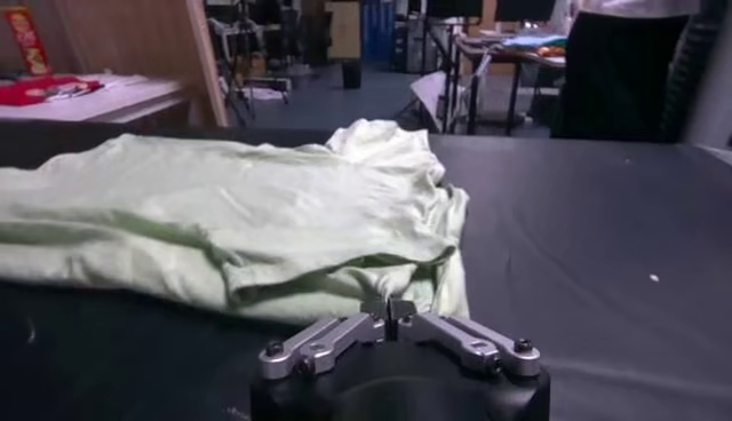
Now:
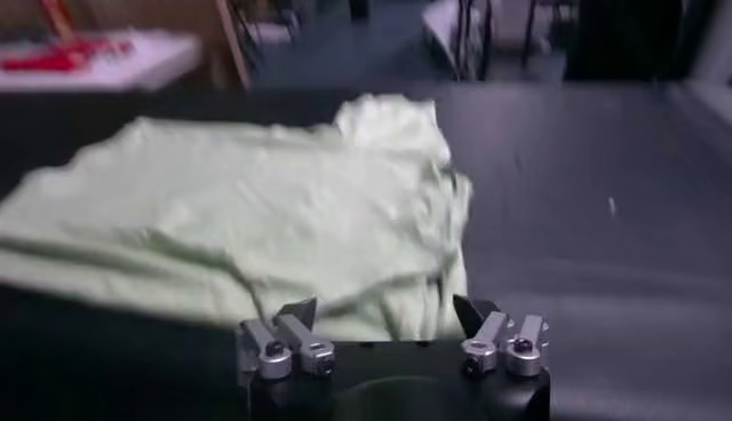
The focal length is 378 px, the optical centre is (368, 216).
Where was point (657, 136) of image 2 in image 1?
[684, 195]
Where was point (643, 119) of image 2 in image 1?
[661, 177]
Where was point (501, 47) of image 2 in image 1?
[486, 119]
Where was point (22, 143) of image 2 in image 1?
out of view
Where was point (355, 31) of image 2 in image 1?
[345, 96]
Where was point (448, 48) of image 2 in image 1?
[436, 116]
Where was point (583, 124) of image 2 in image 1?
[594, 179]
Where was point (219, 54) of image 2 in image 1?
[198, 102]
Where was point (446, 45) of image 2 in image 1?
[433, 113]
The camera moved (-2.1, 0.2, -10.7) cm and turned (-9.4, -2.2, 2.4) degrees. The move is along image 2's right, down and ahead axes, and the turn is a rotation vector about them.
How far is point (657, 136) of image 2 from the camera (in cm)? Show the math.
In image 1: (684, 195)
Lens distortion: small
Corrected for the turn = (684, 195) rotated by (9.4, 2.2, -2.4) degrees = (716, 115)
Disparity in x = 716 - 657 = 59 px
Pixels from centre = 716 - 368 = 348 px
Depth = (focal length · move right - pixels from centre · move ahead) / disparity = (378 · (-2.1) - 348 · (-10.7)) / 59 = (-793.8 - (-3723.6)) / 59 = 2929.8 / 59 = 49.7 cm
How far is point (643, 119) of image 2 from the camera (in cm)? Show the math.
In image 1: (661, 177)
Lens distortion: small
Corrected for the turn = (661, 177) rotated by (9.4, 2.2, -2.4) degrees = (692, 97)
Disparity in x = 692 - 643 = 49 px
Pixels from centre = 692 - 368 = 324 px
Depth = (focal length · move right - pixels from centre · move ahead) / disparity = (378 · (-2.1) - 324 · (-10.7)) / 49 = (-793.8 - (-3466.8)) / 49 = 2673 / 49 = 54.6 cm
